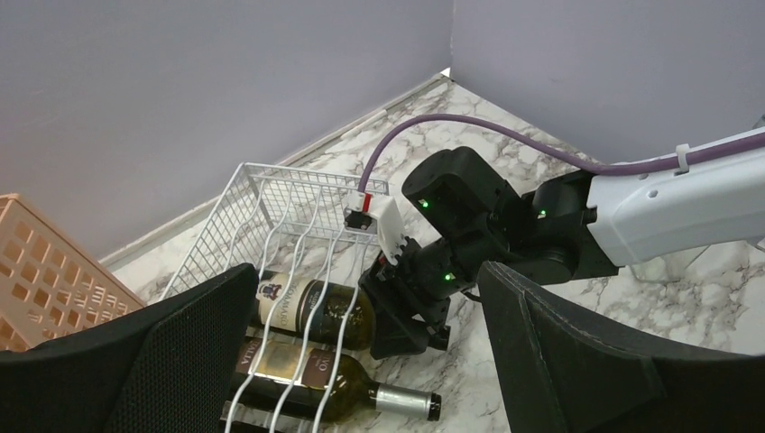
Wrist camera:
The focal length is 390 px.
To line the gripper up with the bottle @ [359, 392], it needs to move 2.1 cm left.
Measured along the approach axis, the fingertips are short of the bottle @ [359, 392] by 4.4 cm.
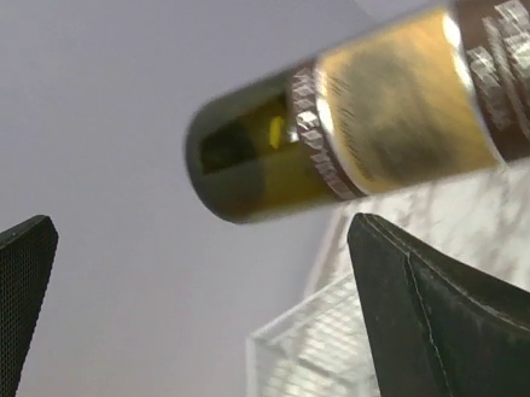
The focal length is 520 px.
To line the gripper up with the bottle @ [518, 73], it needs to move 10.4 cm right.
Measured along the approach axis, the fingertips are short of the bottle @ [518, 73] by 5.0 cm.
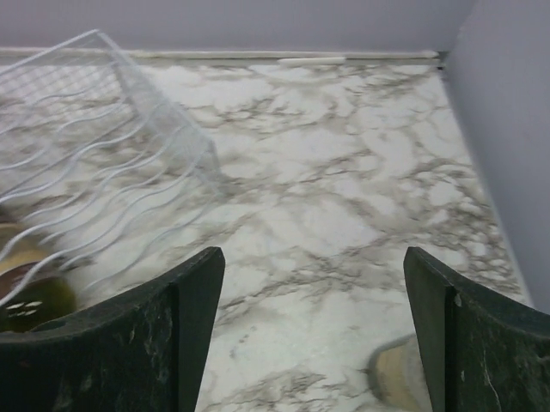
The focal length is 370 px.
To line the gripper up with the bottle @ [44, 302], it needs to move 27.1 cm left.
Measured along the approach axis, the fingertips are short of the bottle @ [44, 302] by 7.9 cm.
